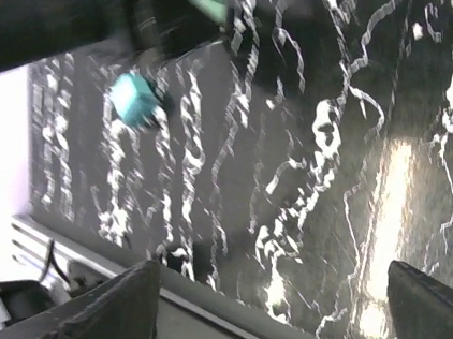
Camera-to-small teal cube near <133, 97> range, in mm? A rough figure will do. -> Approx. 449 millimeters.
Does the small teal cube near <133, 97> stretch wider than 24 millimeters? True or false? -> True.
